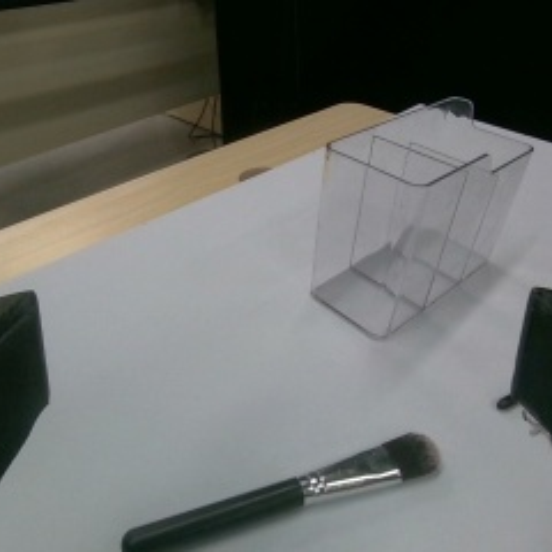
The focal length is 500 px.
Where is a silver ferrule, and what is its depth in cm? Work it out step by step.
Position in the image: (366, 470)
Endpoints: (302, 484), (392, 463)
Span in the image = sqrt((392 - 302)**2 + (484 - 463)**2) = 92 px
Actual span ~ 4.1 cm
Depth = focal length * actual span / span in the image = 500 * 4.1 / 92 = 22.3 cm
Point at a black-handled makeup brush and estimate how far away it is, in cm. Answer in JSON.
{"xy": [401, 461], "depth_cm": 21.9}
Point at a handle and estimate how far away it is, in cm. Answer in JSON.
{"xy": [194, 523], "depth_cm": 19.6}
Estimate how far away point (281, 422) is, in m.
0.24
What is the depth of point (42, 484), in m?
0.22
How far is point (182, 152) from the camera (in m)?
1.88
